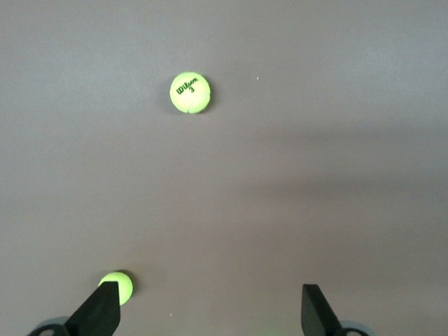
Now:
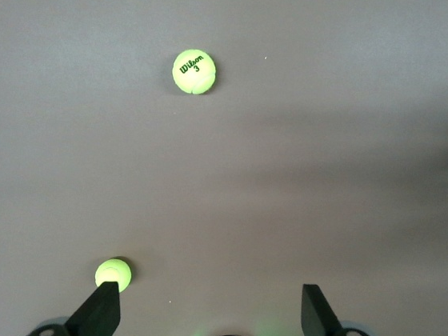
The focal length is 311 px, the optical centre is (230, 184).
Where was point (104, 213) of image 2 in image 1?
[107, 227]
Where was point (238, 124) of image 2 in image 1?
[234, 140]
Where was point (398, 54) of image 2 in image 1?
[384, 72]
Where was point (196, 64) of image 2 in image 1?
[191, 85]
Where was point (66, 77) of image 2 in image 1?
[71, 100]
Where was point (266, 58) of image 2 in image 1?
[258, 78]
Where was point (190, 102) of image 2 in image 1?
[187, 121]
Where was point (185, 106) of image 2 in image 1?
[182, 124]
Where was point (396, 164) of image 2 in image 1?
[388, 176]
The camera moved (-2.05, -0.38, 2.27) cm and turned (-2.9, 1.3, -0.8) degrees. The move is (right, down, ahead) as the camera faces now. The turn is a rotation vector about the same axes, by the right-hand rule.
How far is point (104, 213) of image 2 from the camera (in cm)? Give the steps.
Same point in image 1: (107, 227)
Lens distortion: small
Without the rotation = (107, 227) rotated by (2.9, -1.3, 0.8) degrees = (99, 210)
Parallax in x = 99 - 104 = -5 px, too small to triangulate
Estimated depth ~ 60.4 cm
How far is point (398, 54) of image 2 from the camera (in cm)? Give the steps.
Same point in image 1: (384, 72)
Lens distortion: small
Without the rotation = (384, 72) rotated by (2.9, -1.3, 0.8) degrees = (380, 57)
Parallax in x = 380 - 398 = -18 px
Pixels from centre = 380 - 230 = 150 px
Depth = (focal length * move right - pixels from centre * move ahead) / parallax = (311 * (-2.05) - 150 * 2.27) / (-18) = (-637.55 - 340.5) / (-18) = -978.05 / (-18) = 54.3 cm
